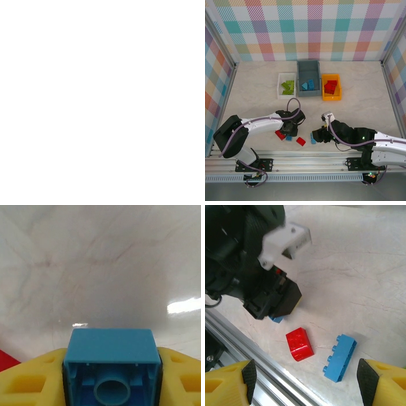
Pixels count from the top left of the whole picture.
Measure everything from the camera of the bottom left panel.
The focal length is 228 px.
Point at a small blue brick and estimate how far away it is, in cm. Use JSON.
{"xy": [112, 368], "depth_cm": 7.7}
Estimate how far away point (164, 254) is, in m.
0.105
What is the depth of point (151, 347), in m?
0.078
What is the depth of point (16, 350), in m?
0.121
